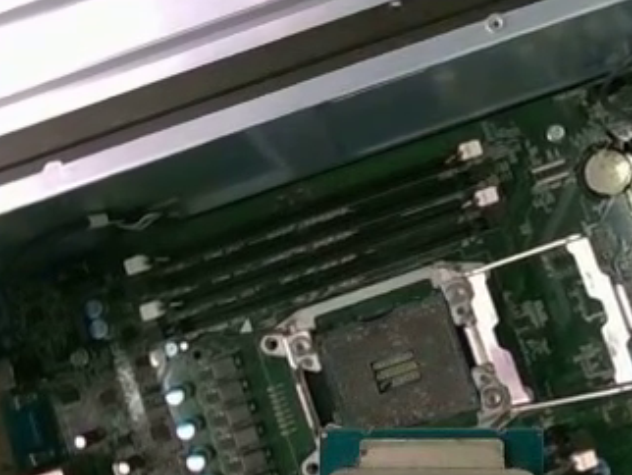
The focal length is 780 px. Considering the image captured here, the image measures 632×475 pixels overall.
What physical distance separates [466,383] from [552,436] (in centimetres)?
4.2

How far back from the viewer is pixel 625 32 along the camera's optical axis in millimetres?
261

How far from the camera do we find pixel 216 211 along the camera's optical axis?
345 millimetres

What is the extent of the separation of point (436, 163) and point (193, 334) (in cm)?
12.8

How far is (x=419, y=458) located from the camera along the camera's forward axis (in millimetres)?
156

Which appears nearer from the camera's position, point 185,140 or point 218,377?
point 185,140

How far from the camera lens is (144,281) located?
1.090 ft

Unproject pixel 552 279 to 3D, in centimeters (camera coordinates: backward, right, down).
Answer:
(-32.8, 10.2, 1.8)

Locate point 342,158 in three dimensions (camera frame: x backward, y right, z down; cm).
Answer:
(-32.6, 1.1, -3.3)

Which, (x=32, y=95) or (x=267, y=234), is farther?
(x=32, y=95)

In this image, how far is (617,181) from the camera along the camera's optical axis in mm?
322

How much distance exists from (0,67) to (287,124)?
200mm

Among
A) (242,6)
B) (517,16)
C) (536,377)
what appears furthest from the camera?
(242,6)

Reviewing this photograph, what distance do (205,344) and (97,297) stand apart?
0.052 metres

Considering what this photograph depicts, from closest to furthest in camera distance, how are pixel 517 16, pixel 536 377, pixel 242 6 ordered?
pixel 517 16
pixel 536 377
pixel 242 6

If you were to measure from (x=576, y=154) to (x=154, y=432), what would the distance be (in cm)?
21.8

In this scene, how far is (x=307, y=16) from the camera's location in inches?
14.42

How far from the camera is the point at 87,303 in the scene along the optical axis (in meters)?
0.342

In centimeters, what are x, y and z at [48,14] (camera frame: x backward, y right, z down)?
(-38.1, -12.7, -10.6)

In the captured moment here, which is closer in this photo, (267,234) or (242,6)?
(267,234)

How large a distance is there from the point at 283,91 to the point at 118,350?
190 mm

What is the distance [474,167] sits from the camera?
318 millimetres

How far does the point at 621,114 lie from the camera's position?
1.078ft
